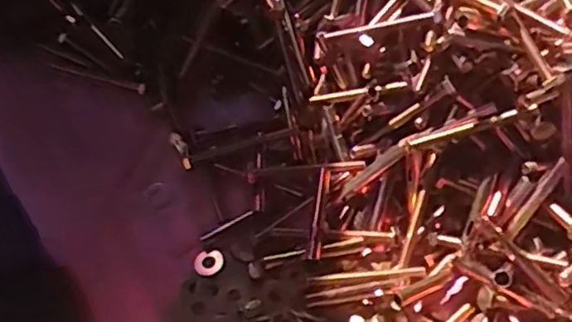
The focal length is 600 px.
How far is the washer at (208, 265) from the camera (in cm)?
48.1
